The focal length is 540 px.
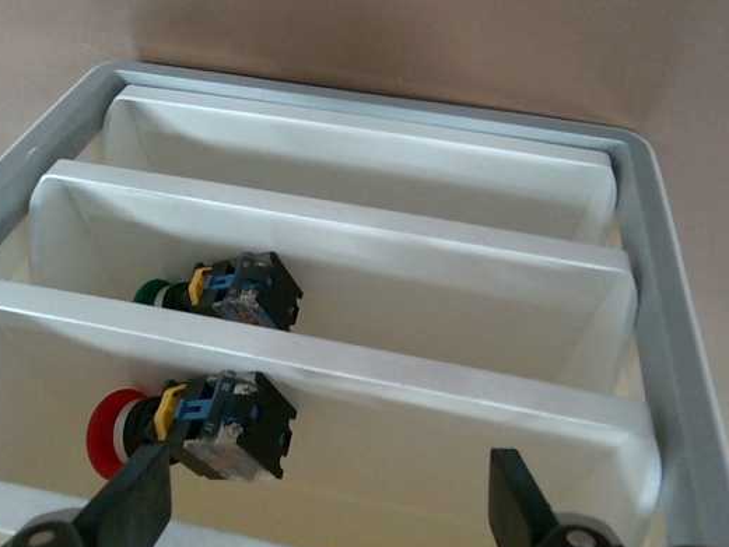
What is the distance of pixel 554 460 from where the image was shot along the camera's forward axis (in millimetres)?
194

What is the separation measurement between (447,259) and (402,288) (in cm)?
3.1

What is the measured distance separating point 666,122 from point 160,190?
0.774 ft

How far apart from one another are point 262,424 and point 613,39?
0.217m

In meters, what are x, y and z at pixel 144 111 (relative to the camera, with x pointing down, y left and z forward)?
(-0.085, 0.115, 0.283)

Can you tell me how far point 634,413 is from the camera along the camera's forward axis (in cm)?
17.5

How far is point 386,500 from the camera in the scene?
269mm

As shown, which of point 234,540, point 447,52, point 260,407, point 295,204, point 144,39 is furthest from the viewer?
point 144,39

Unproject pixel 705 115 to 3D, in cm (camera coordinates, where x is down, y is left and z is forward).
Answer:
(-7.3, -15.8, 25.0)

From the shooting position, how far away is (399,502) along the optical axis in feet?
0.875

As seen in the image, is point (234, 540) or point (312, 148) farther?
point (312, 148)

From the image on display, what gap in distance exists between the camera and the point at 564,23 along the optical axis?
23.3 centimetres

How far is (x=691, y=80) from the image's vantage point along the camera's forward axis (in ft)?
0.784

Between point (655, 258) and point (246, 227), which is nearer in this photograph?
point (655, 258)

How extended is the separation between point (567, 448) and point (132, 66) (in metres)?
0.275

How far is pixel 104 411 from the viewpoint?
8.74 inches

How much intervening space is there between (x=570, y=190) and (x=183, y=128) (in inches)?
7.97

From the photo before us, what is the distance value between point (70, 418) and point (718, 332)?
1.273ft

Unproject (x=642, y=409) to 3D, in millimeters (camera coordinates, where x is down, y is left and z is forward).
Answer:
(44, -91, 176)

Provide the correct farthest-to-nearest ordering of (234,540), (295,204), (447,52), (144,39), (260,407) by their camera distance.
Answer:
(144,39) > (447,52) > (295,204) > (260,407) > (234,540)

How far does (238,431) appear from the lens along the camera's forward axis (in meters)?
0.195

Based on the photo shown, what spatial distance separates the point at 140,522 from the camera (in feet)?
0.428

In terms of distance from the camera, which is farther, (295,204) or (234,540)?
(295,204)
